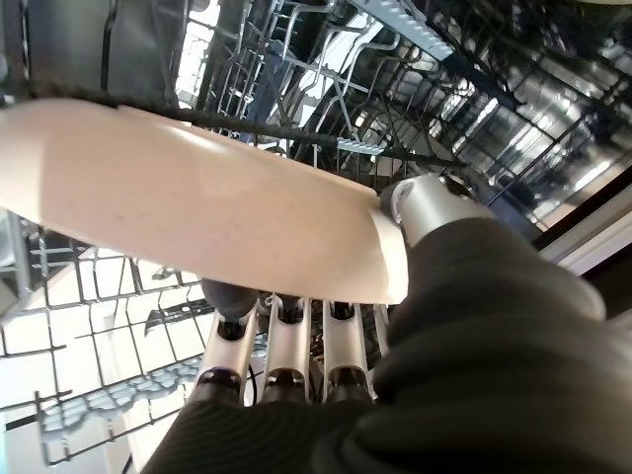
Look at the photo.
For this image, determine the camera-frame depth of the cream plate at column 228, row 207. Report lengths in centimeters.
9.7 centimeters

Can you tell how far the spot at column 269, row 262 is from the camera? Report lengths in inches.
3.9 inches

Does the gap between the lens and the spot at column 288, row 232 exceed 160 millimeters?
No

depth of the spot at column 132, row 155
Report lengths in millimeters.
92 millimeters

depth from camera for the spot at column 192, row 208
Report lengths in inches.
3.7 inches

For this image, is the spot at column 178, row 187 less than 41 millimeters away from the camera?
No

